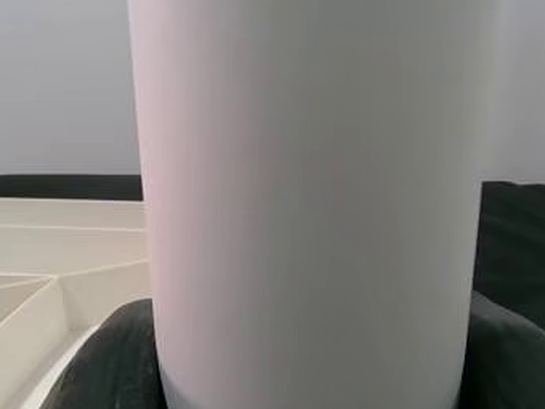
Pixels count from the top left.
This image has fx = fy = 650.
Of the two, pixel column 90, row 292 and pixel column 185, row 401, the farther is pixel column 90, row 292.
The camera sees pixel column 460, row 234 at a depth of 64 millimeters.
The range from the camera to pixel column 169, row 344 is 66 millimeters.
The image puts pixel column 151, row 188 at a depth of 65 millimeters.
Along the camera's viewing axis, pixel column 63, row 406 is 62 millimeters out.
Pixel column 355, row 148 lies at roughly 57 millimeters from the camera.
